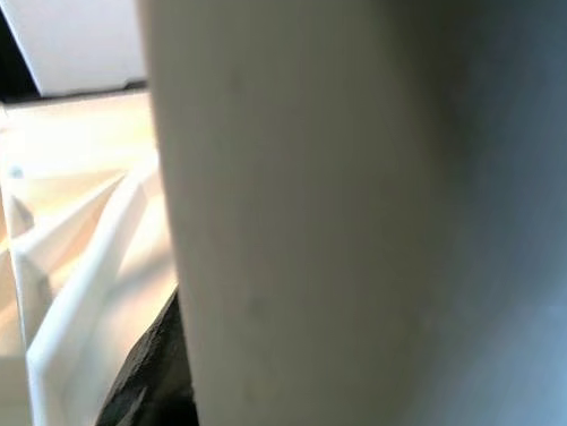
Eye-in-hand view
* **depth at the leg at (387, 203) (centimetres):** 4.8
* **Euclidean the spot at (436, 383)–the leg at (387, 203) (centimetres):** 2.5
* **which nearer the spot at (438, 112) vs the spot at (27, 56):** spot at (438, 112)
